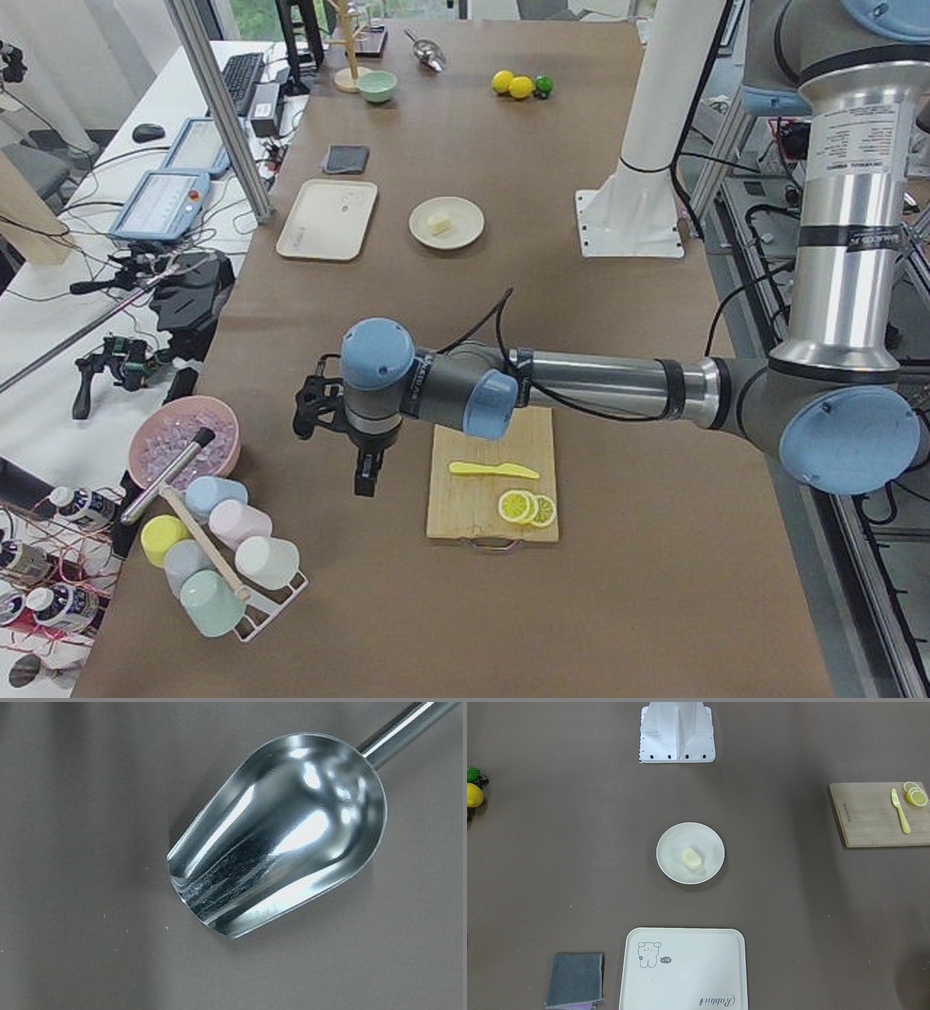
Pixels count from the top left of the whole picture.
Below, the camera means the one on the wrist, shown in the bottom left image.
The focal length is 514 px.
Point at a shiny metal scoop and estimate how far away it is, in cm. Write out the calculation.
Pixel: (280, 838)
Edge pixels: (312, 732), (378, 844)
Size in pixels = sqrt((378 - 312)^2 + (844 - 732)^2) = 130 px
Actual size: about 7.9 cm
Distance from the camera = focal length * actual size / size in pixels = 514 * 7.9 / 130 = 31.2 cm
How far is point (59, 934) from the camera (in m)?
0.354
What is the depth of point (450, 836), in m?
0.349
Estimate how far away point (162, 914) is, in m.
0.352
